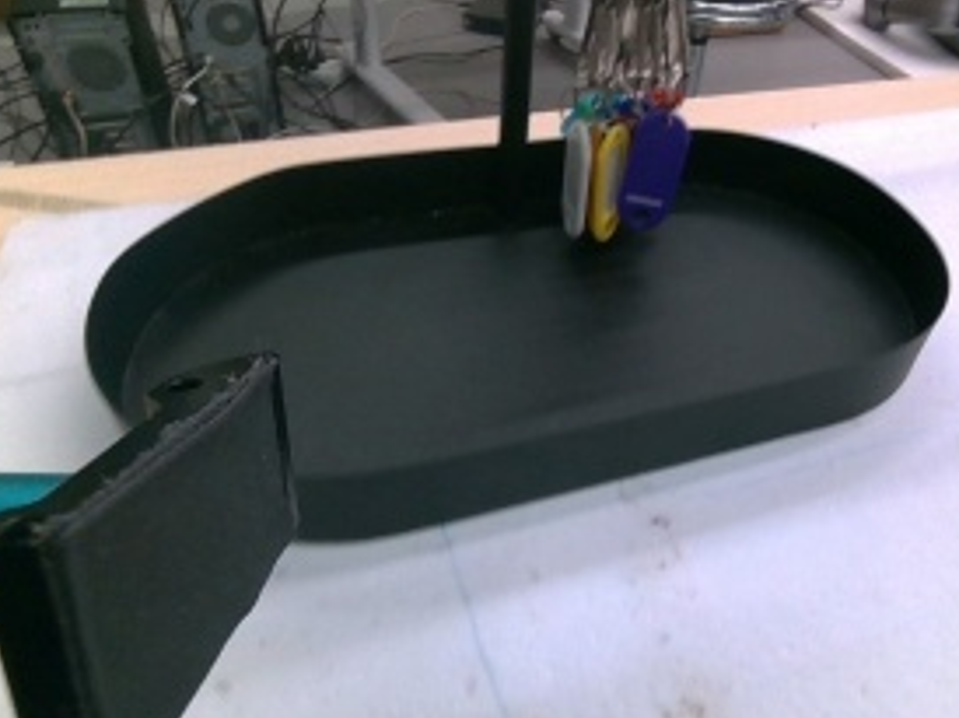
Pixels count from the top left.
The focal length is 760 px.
Tell me the move, in the camera's own directions (left/right, up/down, forward/back), that brings the purple tag at 663,134 to where the black tray at 523,366 is.
left: 5.1 centimetres, down: 8.6 centimetres and back: 1.9 centimetres
Is the gripper opening of 0.9 centimetres too narrow to fit around the purple tag? Reply YES or NO.
YES
